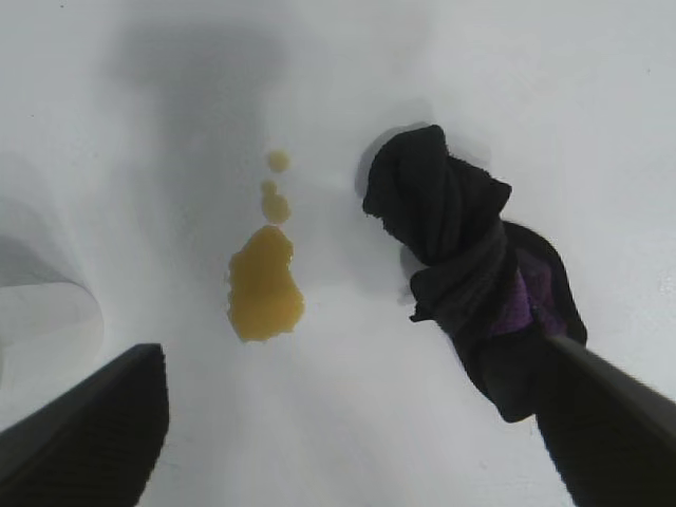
<question>Which is nearer to the camera, would you say: pixel column 104, row 343 or pixel column 464, row 397?</question>
<answer>pixel column 464, row 397</answer>
<question>Say which is nearer to the lens: pixel column 649, row 124 or pixel column 233, row 330.</question>
<answer>pixel column 649, row 124</answer>
<question>Find the depth of pixel column 560, row 310. Report lengths in cm.</question>
<answer>22.1 centimeters</answer>
<question>What's the straight distance from pixel column 440, row 179 over to pixel column 473, row 37? Report lengths in cm.</question>
<answer>8.0 centimeters</answer>
